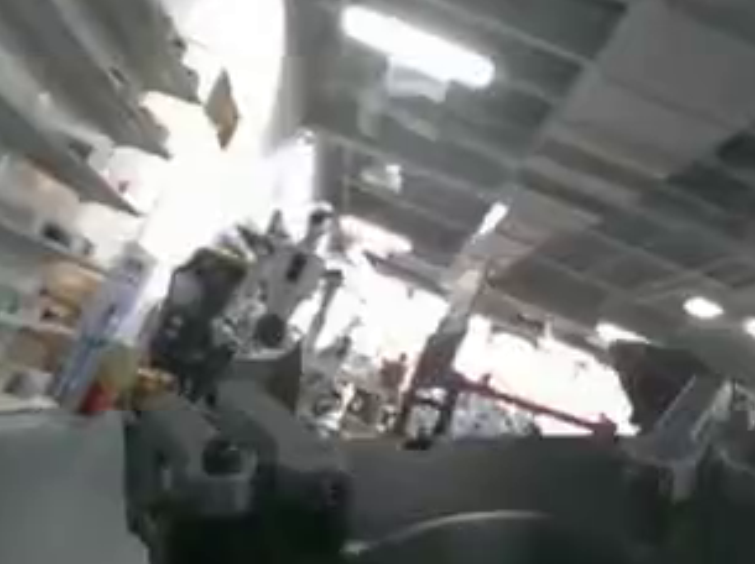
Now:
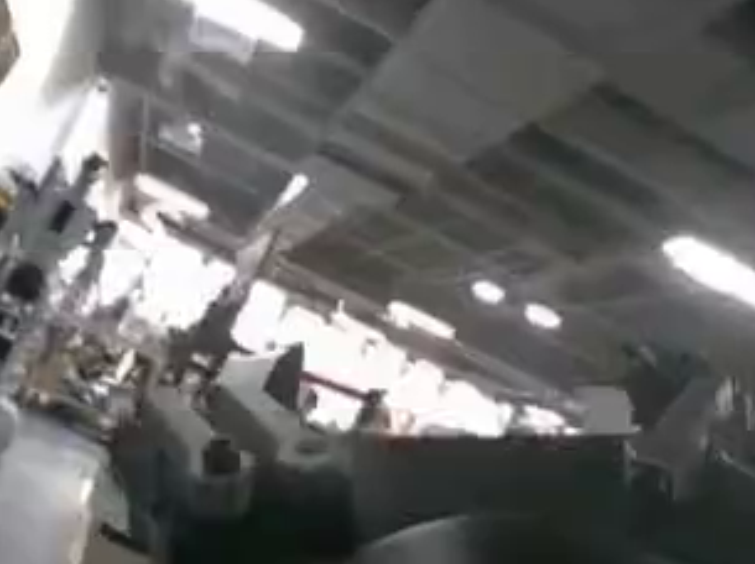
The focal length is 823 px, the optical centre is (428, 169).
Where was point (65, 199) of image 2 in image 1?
[298, 252]
